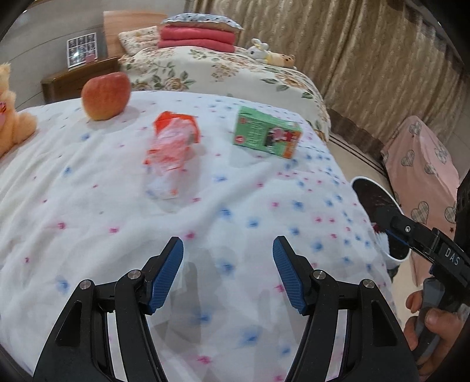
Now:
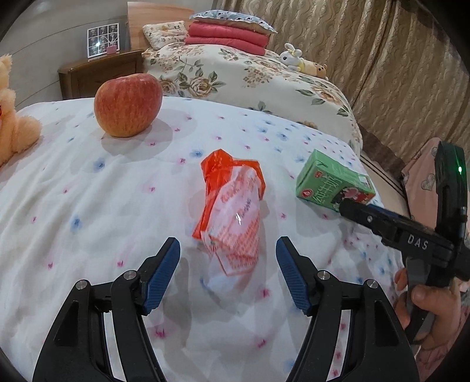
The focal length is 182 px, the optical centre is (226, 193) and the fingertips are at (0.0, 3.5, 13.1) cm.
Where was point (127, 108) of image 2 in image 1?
[105, 96]
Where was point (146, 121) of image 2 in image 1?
[119, 105]
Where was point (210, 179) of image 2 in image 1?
[157, 127]
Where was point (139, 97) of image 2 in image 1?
[114, 87]
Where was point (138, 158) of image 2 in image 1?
[114, 130]
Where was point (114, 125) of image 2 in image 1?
[96, 109]
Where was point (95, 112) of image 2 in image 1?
[82, 102]
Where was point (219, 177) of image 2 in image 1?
[162, 124]
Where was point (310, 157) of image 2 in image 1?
[238, 111]
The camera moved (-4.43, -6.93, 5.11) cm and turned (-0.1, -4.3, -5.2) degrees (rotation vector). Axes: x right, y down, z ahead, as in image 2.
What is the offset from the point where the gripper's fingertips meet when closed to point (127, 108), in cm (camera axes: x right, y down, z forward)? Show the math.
Same point in image 1: (105, 96)
Lens distortion: too large to triangulate
Depth by eye ≈ 16.0 cm
Right of the camera ≈ -10.7 cm
Down from the camera ≈ -9.2 cm
Offset = (right, down, depth) - fingertips = (-10.7, -9.2, 16.0) - (0.0, 3.5, 13.1) = (-10.7, -12.7, 2.9) cm
Between the fingers? no
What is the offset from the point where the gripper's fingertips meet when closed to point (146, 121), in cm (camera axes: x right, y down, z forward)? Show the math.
Same point in image 1: (119, 105)
Lens distortion: too large to triangulate
Depth by eye ≈ 19.3 cm
Right of the camera ≈ -9.7 cm
Down from the camera ≈ -8.7 cm
Offset = (right, down, depth) - fingertips = (-9.7, -8.7, 19.3) - (0.0, 3.5, 13.1) = (-9.7, -12.2, 6.2) cm
Between the fingers? no
